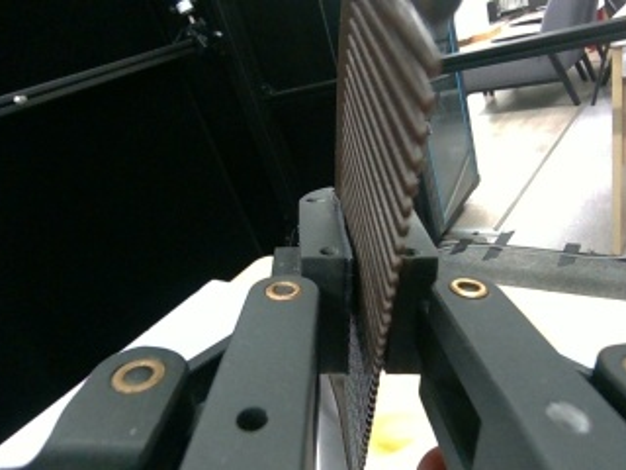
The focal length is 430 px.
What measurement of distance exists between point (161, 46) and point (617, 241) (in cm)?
160.5

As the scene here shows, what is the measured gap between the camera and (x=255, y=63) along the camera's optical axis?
1362mm

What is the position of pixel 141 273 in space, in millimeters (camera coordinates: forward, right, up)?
(1267, -506, -113)

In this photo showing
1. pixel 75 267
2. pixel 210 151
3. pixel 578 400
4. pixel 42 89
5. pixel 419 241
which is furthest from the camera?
pixel 210 151

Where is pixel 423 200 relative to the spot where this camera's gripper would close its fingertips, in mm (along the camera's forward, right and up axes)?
(1534, 420, 139)

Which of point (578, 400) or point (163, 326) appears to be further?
point (163, 326)

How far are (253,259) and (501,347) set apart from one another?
4.971 feet

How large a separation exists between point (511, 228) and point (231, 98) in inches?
49.89

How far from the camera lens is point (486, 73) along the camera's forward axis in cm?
299.0

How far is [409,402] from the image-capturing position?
0.35m

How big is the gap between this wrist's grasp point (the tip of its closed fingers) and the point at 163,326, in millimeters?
535

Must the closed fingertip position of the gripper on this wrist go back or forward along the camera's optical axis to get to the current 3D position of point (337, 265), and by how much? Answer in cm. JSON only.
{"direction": "back", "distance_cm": 2.4}

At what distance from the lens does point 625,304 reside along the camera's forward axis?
397 millimetres

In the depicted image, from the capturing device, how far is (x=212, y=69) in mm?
1349

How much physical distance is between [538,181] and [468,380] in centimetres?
231.6

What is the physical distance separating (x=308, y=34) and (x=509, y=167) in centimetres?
156.3

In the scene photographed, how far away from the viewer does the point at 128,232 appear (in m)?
1.23

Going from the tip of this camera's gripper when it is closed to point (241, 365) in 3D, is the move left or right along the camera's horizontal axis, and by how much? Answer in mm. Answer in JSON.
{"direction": "left", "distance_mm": 21}

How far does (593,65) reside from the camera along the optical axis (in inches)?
124.97

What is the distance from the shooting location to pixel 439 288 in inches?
3.06

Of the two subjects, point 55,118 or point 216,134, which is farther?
point 216,134

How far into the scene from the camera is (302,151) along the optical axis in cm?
148.3

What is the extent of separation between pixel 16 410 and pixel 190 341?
865mm

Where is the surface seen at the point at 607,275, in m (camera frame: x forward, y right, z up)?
(1.391, 0.982, -0.134)

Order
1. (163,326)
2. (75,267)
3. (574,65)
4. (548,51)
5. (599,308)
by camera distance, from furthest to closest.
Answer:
(574,65)
(75,267)
(548,51)
(163,326)
(599,308)

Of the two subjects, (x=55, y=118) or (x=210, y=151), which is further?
(x=210, y=151)

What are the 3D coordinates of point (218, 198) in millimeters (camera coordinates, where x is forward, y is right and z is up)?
(1424, -315, 121)
